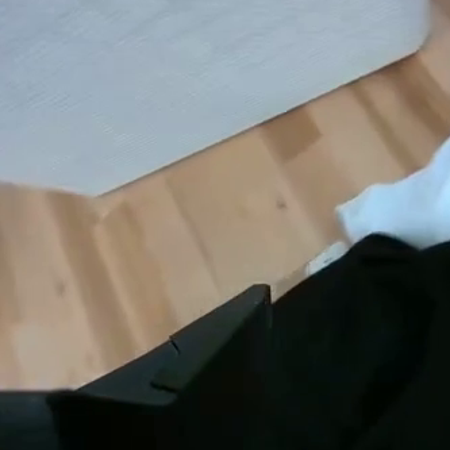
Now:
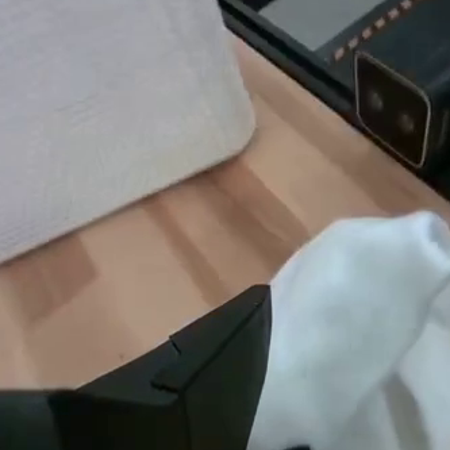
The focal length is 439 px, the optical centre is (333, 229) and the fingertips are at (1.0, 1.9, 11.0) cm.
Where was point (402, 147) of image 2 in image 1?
out of view
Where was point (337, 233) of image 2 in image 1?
out of view
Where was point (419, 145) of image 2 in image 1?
out of view
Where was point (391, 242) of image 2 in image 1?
out of view
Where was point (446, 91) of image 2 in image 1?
out of view
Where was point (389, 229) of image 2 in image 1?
out of view
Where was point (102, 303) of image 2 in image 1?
[326, 154]
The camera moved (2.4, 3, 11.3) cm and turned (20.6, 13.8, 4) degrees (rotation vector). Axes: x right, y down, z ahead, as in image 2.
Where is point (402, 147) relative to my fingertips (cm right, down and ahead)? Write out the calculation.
Match in image 1: out of view, so can't triangulate
Depth ≈ 19.1 cm
Right of the camera = (x − centre x) × depth ÷ focal length = (402 − 333) × 19.1 ÷ 439 = 3.0 cm
Down from the camera = (y − centre y) × depth ÷ focal length = (147 − 229) × 19.1 ÷ 439 = -3.6 cm
From the fingertips = (right, down, depth) − fingertips = (3.0, -3.6, 19.1) − (1.0, 1.9, 11.0) = (2.0, -5.5, 8.1) cm
Between the fingers? no
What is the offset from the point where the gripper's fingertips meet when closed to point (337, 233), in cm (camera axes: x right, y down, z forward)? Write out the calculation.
Match in image 1: out of view, so can't triangulate
Depth ≈ 15.7 cm
Right of the camera = (x − centre x) × depth ÷ focal length = (337 − 333) × 15.7 ÷ 439 = 0.1 cm
Down from the camera = (y − centre y) × depth ÷ focal length = (233 − 229) × 15.7 ÷ 439 = 0.1 cm
From the fingertips = (right, down, depth) − fingertips = (0.1, 0.1, 15.7) − (1.0, 1.9, 11.0) = (-0.9, -1.8, 4.7) cm
Between the fingers? no
